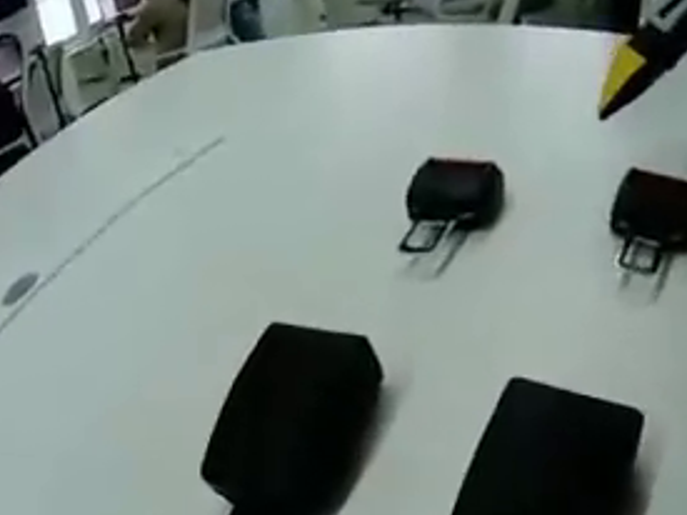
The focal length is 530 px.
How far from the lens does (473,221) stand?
0.297 m

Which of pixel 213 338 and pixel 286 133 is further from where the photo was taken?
pixel 286 133

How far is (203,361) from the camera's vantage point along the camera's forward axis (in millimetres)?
265

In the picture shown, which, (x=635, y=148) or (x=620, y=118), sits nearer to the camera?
(x=635, y=148)

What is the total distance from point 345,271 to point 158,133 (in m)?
0.418

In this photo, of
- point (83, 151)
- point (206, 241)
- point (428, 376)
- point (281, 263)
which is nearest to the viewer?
point (428, 376)

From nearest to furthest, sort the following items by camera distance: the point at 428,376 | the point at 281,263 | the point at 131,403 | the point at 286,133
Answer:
the point at 428,376 → the point at 131,403 → the point at 281,263 → the point at 286,133

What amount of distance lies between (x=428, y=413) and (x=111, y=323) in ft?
0.714

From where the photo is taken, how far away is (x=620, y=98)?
0.268m

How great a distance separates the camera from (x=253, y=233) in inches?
13.75

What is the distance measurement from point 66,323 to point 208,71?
594 millimetres

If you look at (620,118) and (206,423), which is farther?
(620,118)

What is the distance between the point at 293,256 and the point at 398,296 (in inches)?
3.18

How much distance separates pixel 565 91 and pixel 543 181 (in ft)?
0.595

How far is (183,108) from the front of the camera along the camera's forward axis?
0.666 metres

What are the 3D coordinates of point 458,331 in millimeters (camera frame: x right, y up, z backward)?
(52, -34, -235)

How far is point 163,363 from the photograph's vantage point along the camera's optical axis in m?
0.272

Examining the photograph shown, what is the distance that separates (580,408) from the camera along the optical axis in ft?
0.502

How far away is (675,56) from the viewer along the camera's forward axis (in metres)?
0.251

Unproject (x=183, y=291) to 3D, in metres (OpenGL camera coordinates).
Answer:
(-0.101, -0.018, -0.320)

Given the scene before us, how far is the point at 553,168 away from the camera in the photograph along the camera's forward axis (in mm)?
333

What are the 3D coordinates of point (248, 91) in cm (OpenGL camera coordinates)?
(-12.8, 21.0, -64.6)

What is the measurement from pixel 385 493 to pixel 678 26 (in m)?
0.291
